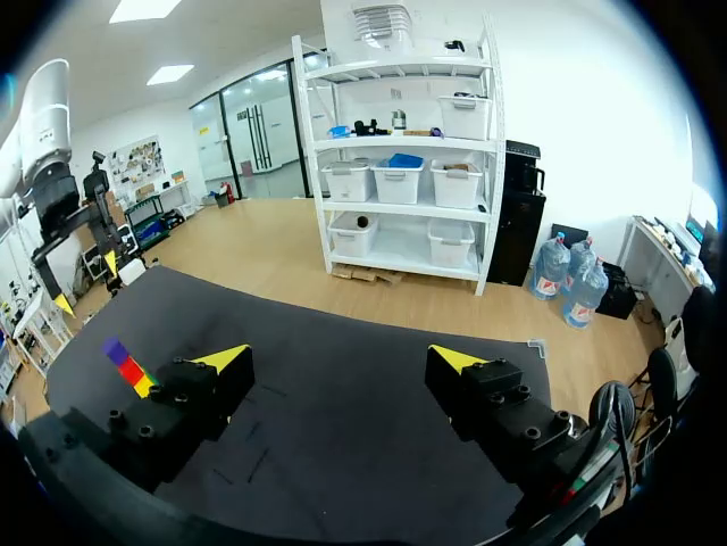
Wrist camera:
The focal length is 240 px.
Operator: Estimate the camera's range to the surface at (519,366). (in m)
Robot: 0.28m or so.
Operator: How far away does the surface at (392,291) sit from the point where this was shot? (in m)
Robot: About 1.61m from the camera.
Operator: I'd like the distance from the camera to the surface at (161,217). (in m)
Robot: Somewhere near 3.14m.
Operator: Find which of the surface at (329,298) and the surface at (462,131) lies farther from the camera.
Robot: The farther one is the surface at (329,298).
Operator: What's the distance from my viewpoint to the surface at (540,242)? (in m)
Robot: 1.45m from the camera.
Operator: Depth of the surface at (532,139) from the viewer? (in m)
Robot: Depth: 1.13m.
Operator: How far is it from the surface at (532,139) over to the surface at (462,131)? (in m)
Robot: I get 0.74m.
